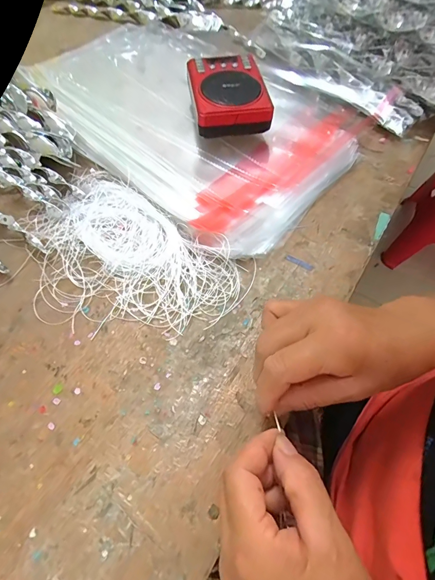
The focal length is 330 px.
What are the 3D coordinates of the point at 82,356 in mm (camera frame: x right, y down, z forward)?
(-120, 59, 296)

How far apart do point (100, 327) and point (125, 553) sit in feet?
0.56

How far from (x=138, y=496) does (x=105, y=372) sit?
9.8 centimetres

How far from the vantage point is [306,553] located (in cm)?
16.4

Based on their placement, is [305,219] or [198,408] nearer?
[198,408]

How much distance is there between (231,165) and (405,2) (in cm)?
28.8

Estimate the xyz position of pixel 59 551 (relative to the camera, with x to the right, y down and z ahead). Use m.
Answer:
(-0.108, 0.179, 0.231)

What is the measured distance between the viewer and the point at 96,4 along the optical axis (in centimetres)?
61.4

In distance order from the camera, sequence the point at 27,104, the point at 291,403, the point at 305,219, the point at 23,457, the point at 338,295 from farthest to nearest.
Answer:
the point at 27,104, the point at 305,219, the point at 338,295, the point at 23,457, the point at 291,403

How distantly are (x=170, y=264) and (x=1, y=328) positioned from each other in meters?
0.17

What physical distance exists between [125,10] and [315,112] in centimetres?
43.9

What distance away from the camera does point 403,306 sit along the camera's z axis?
23.9 centimetres

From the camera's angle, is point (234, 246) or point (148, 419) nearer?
point (148, 419)

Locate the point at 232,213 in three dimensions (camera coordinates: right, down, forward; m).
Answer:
(0.016, -0.081, 0.350)

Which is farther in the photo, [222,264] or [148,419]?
[222,264]

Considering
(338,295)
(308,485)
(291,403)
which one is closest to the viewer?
(308,485)

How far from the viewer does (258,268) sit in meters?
0.34

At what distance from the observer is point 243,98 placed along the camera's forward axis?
1.259ft

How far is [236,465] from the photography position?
0.19 m

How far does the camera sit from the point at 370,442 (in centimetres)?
29.1

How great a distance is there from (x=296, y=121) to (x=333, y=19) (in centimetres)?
17.8

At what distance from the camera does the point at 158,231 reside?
1.161 feet

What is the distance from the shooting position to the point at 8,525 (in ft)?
0.78
